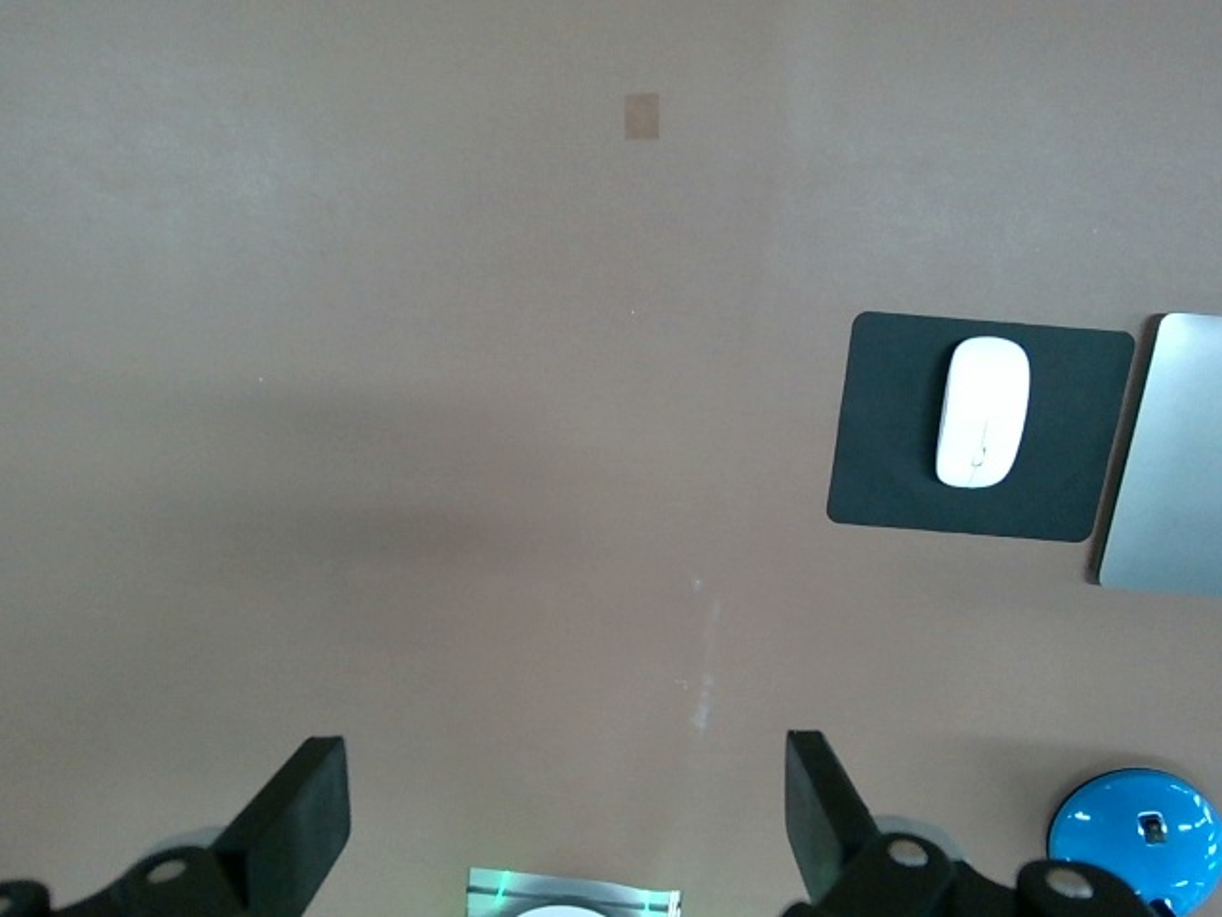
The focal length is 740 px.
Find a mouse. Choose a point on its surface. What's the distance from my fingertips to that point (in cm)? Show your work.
Where the fingertips would meet: at (570, 746), depth ≈ 16.4 cm
Mouse: at (986, 396), depth ≈ 53.1 cm
Ahead = object depth - fingertip depth = 53.1 - 16.4 = 36.7 cm
Right of the fingertips ≈ 27.6 cm
Down from the fingertips ≈ -11.3 cm
Distance = √(ahead² + right² + down²) = √(36.7² + 27.6² + (-11.3)²) = 47.3 cm
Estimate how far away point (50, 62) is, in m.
0.521
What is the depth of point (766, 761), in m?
0.630
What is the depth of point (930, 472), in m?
0.566
